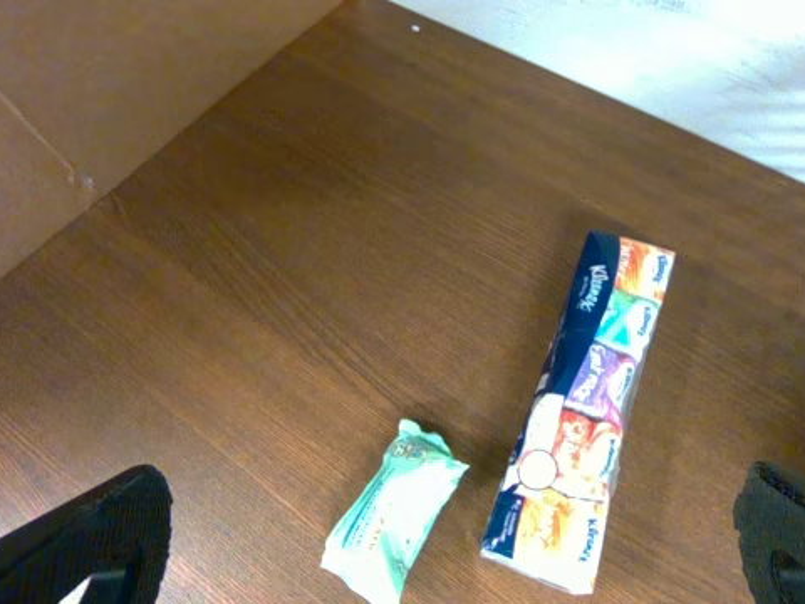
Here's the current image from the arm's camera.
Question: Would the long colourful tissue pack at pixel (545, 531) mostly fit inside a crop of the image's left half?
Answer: No.

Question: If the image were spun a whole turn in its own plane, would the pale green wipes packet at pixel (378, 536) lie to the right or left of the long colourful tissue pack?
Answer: Left.

